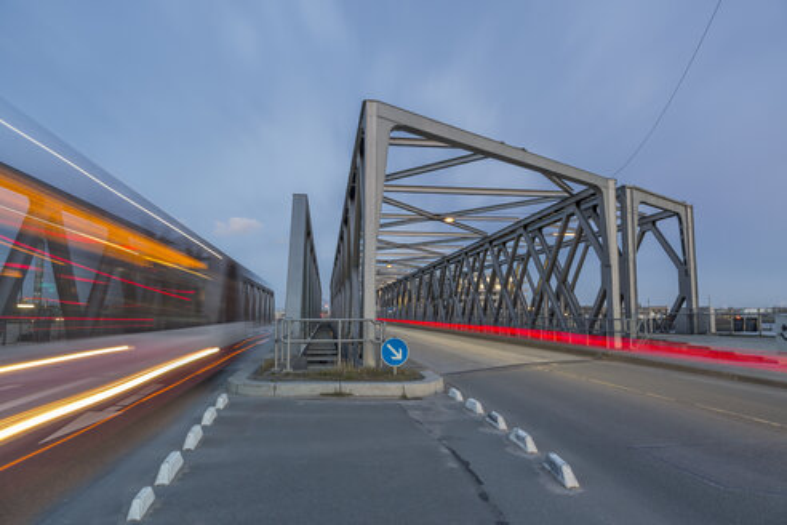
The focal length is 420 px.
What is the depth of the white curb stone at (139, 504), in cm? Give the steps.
Opposite edges: (151, 486), (129, 521)
Physical size: about 33.6 cm
Size in the image = sqrt((151 - 129)^2 + (521 - 486)^2) = 41 px
Depth = focal length * physical size / size in the image = 420 * 33.6 / 41 = 344.2 cm
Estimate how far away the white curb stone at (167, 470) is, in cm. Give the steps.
Opposite edges: (180, 451), (157, 485)
Physical size: about 41.5 cm
Size in the image = sqrt((180 - 157)^2 + (485 - 451)^2) = 41 px
Depth = focal length * physical size / size in the image = 420 * 41.5 / 41 = 425.1 cm
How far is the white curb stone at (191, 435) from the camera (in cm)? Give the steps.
Opposite edges: (200, 424), (187, 450)
Physical size: about 36.2 cm
Size in the image = sqrt((200 - 187)^2 + (450 - 424)^2) = 29 px
Depth = focal length * physical size / size in the image = 420 * 36.2 / 29 = 524.3 cm
